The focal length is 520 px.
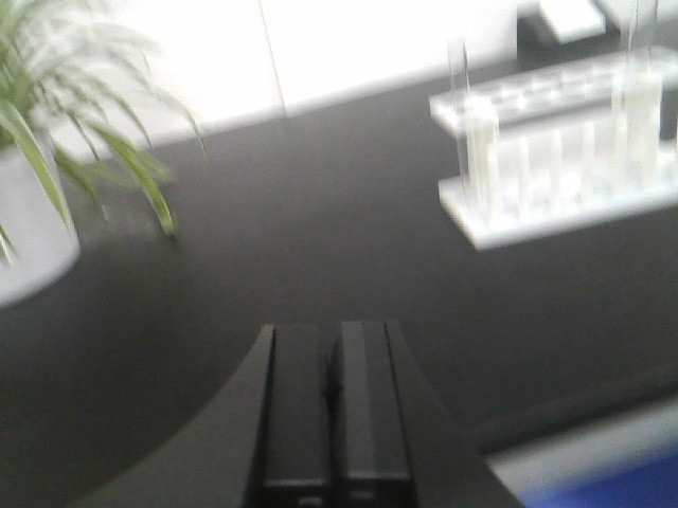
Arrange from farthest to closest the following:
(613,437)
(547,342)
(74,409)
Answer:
(74,409), (547,342), (613,437)

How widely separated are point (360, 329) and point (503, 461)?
0.231 meters

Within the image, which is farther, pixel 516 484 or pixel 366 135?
pixel 366 135

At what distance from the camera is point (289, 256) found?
0.491m

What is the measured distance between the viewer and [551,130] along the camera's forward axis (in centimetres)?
45.4

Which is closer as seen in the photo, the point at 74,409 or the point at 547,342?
the point at 547,342

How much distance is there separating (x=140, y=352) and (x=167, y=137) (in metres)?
0.596

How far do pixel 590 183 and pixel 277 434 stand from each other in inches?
17.55

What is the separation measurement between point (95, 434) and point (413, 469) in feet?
1.076

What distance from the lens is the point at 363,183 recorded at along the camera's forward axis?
0.604 metres

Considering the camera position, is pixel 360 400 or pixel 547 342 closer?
pixel 360 400

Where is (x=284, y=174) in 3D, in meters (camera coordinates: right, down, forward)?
(-0.057, -0.075, 0.673)

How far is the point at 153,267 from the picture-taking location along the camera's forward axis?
1.707ft

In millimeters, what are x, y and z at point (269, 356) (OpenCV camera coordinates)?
(-12, 25, 103)

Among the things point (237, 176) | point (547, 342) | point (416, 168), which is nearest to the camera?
point (547, 342)

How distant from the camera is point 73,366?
40.4cm

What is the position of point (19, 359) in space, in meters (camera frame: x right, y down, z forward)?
(-0.250, 0.103, 0.426)

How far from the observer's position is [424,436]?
3.11 inches

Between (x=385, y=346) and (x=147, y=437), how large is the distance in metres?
0.277

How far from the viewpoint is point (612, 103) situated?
45.6 centimetres

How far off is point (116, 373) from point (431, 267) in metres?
0.258

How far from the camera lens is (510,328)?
0.355m

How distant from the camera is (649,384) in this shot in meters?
0.300
